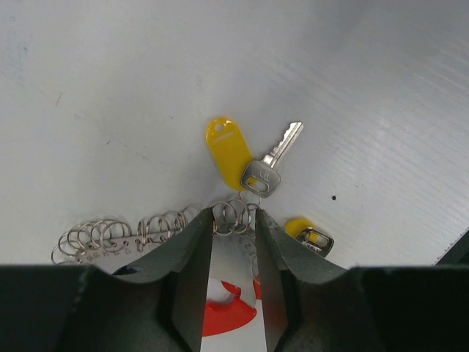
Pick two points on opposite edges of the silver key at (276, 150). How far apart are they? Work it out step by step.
Physical size ≈ 4.7 cm
Endpoints: (254, 192), (291, 123)
Apparent size = √((291 − 254)² + (192 − 123)²) = 78 px
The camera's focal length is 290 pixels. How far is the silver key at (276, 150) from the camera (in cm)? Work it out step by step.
Distance from the camera = focal length × physical size ÷ apparent size = 290 × 4.7 ÷ 78 = 17.5 cm
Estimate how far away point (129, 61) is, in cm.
17.4
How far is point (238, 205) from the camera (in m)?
0.189
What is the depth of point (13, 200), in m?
0.217
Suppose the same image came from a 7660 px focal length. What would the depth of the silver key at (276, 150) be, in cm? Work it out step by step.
Distance from the camera = focal length × physical size ÷ apparent size = 7660 × 4.7 ÷ 78 = 461.6 cm
